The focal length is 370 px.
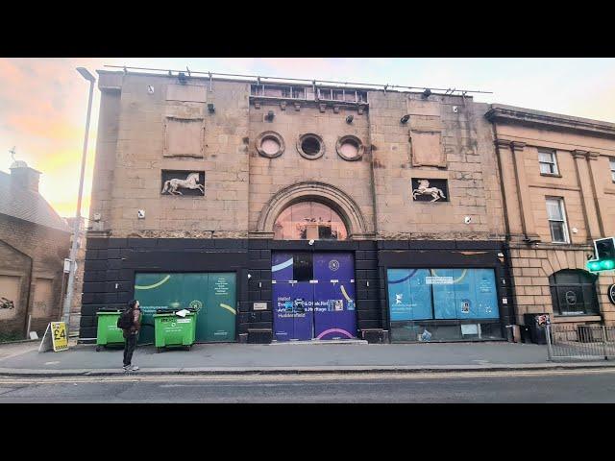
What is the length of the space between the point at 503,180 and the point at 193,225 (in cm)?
1453

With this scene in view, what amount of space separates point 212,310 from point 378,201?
8.41 m

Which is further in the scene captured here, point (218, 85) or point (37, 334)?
point (37, 334)

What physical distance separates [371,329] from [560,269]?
32.3ft

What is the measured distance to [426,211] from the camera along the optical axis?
16.8 metres

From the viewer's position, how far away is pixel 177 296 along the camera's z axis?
14.5 meters

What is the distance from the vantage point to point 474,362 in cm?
1110

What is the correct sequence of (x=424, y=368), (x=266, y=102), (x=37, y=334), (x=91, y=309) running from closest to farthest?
(x=424, y=368)
(x=91, y=309)
(x=266, y=102)
(x=37, y=334)

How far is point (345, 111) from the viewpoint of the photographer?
17.3m

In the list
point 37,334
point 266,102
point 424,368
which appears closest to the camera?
point 424,368

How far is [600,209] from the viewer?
18.7 metres

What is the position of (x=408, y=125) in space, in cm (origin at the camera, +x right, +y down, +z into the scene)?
(479, -497, 1744)

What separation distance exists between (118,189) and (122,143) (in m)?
1.98

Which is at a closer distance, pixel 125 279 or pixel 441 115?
pixel 125 279

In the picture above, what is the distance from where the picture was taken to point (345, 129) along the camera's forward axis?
17.1m

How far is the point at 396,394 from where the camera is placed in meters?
7.57

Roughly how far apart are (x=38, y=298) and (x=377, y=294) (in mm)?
18973

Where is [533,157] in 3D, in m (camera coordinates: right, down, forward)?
(11.37, -3.69, 18.55)

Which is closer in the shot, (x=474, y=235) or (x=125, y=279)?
(x=125, y=279)

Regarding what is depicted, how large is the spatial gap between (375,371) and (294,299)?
6.04 metres

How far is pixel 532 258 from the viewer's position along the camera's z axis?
1717 centimetres

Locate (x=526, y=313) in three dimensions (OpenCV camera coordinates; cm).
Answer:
(968, 368, 1636)

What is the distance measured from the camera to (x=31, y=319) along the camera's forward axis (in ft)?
66.1
